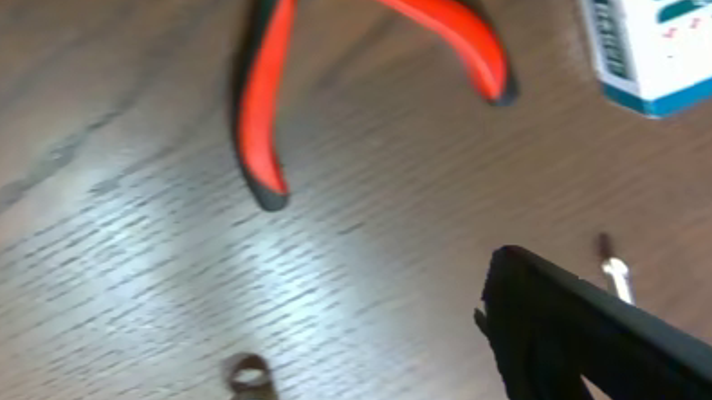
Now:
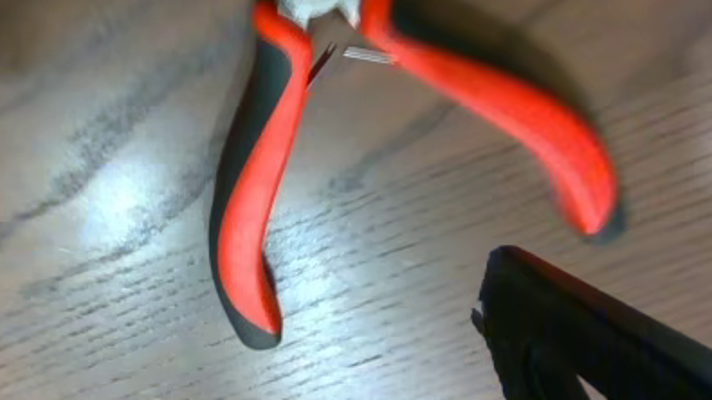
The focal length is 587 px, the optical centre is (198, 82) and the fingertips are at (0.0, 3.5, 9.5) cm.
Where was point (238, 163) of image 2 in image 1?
[249, 66]
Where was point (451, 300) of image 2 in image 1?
[409, 171]
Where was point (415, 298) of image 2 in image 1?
[382, 171]
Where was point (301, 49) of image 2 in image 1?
out of view
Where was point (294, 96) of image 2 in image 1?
[286, 8]
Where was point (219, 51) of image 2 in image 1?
out of view
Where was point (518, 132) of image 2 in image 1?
[441, 30]
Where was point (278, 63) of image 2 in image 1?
out of view
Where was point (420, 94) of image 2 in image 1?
[371, 10]
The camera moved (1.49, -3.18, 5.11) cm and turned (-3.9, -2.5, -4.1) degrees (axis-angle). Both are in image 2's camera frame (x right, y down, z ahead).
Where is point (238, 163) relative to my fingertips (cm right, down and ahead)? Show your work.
Same point in image 1: (249, 66)
Lens distortion: small
Without the rotation = (249, 66) rotated by (3.9, 2.5, 4.1) degrees = (278, 30)
Disparity in y = 30 - 163 = -133 px
Pixels from centre = 30 - 82 = -52 px
Depth = (focal length * move down - pixels from centre * move ahead) / disparity = (587 * (-3.18) - (-52) * 5.11) / (-133) = (-1866.66 - (-265.72)) / (-133) = -1600.94 / (-133) = 12.0 cm
Right of the camera = (x - centre x) * depth / focal length = (238 - 198) * 12.0 / 587 = 0.8 cm
Down from the camera = (y - centre y) * depth / focal length = (163 - 82) * 12.0 / 587 = 1.7 cm
From the fingertips = (right, down, depth) - fingertips = (0.8, 1.7, 12.0) - (0.0, 3.5, 9.5) = (0.8, -1.8, 2.5) cm
Is that point where the fingertips would close? no
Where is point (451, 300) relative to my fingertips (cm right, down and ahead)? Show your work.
Same point in image 1: (409, 171)
Lens distortion: small
Without the rotation = (409, 171) rotated by (3.9, 2.5, 4.1) degrees = (431, 147)
Disparity in y = 147 - 300 = -153 px
Pixels from centre = 147 - 82 = 65 px
Depth = (focal length * move down - pixels from centre * move ahead) / disparity = (587 * (-3.18) - 65 * 5.11) / (-153) = (-1866.66 - 332.15) / (-153) = -2198.81 / (-153) = 14.4 cm
Right of the camera = (x - centre x) * depth / focal length = (451 - 198) * 14.4 / 587 = 6.2 cm
Down from the camera = (y - centre y) * depth / focal length = (300 - 82) * 14.4 / 587 = 5.3 cm
From the fingertips = (right, down, depth) - fingertips = (6.2, 5.3, 14.4) - (0.0, 3.5, 9.5) = (6.2, 1.8, 4.9) cm
Is that point where the fingertips would close? no
